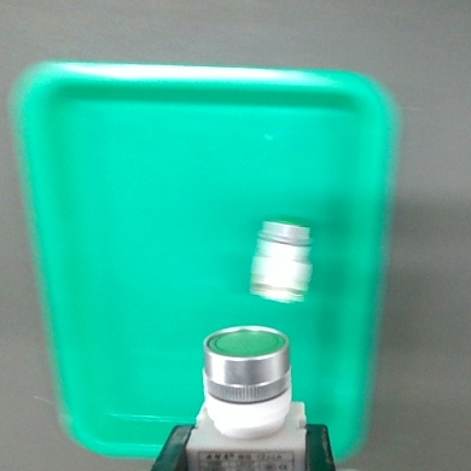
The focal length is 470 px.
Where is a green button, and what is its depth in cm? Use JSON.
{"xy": [243, 343], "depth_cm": 14.9}
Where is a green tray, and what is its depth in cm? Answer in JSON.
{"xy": [157, 168], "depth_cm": 36.4}
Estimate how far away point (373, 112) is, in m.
0.321
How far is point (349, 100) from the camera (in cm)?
32.7
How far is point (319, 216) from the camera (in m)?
0.377
